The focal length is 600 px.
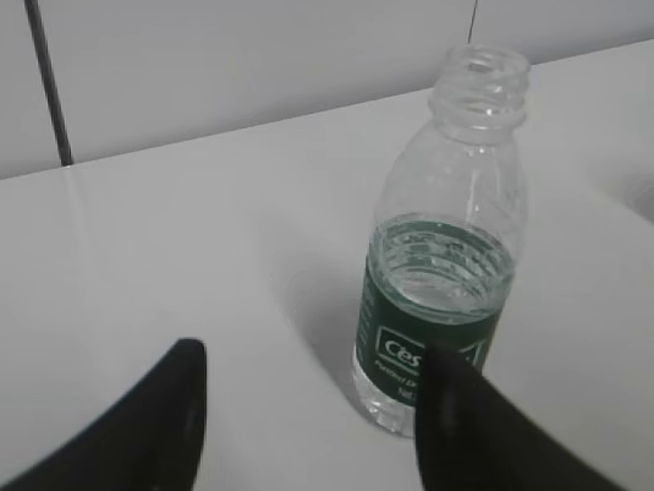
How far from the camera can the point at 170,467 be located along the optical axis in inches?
3.67

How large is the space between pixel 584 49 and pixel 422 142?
23.16 inches

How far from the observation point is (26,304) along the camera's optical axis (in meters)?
0.338

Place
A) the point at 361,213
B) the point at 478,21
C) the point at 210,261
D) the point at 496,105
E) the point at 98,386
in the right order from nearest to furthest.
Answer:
1. the point at 496,105
2. the point at 98,386
3. the point at 210,261
4. the point at 361,213
5. the point at 478,21

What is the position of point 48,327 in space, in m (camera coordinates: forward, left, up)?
(0.325, 0.150, -0.044)

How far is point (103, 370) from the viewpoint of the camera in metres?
0.304

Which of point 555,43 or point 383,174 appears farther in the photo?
point 555,43

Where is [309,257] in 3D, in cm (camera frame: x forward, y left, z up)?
(38.2, 1.1, -0.8)

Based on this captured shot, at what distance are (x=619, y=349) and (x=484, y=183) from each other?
0.170 meters

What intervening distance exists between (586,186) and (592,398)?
20.8 centimetres

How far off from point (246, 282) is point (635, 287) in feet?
0.768

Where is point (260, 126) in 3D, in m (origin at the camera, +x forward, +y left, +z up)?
(0.523, 0.058, 0.105)

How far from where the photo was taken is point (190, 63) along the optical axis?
0.471m

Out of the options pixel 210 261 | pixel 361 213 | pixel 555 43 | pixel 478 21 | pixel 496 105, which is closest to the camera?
pixel 496 105

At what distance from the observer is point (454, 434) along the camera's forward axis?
0.099 meters

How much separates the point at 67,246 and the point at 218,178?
12.1 centimetres

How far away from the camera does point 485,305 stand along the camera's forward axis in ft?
0.767

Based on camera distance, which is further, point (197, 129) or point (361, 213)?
point (197, 129)

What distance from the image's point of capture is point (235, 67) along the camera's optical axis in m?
0.495

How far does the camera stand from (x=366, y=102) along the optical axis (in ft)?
1.934

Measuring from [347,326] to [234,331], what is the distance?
0.063 metres

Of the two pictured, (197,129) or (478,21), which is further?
(478,21)

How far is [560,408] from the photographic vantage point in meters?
0.301
